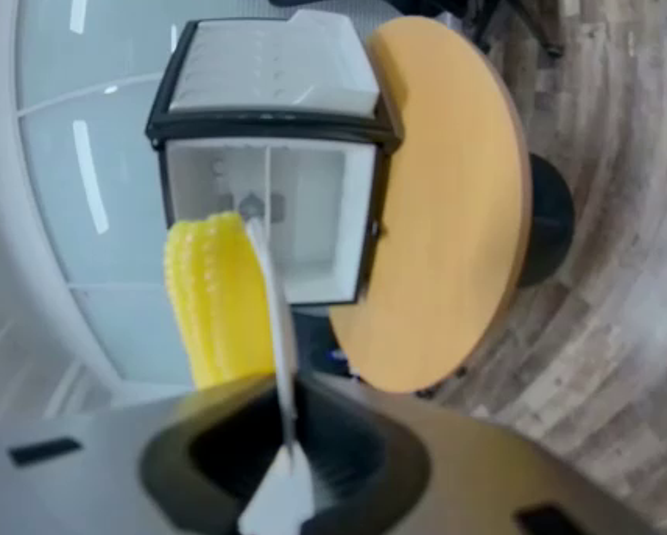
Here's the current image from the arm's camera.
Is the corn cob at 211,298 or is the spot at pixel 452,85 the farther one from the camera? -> The spot at pixel 452,85.
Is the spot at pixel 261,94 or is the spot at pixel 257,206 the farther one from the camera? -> The spot at pixel 257,206.
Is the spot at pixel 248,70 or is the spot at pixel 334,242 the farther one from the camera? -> The spot at pixel 334,242.
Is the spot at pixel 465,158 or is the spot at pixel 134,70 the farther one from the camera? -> The spot at pixel 134,70.
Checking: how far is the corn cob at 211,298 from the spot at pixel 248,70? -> Approx. 48.8 cm.
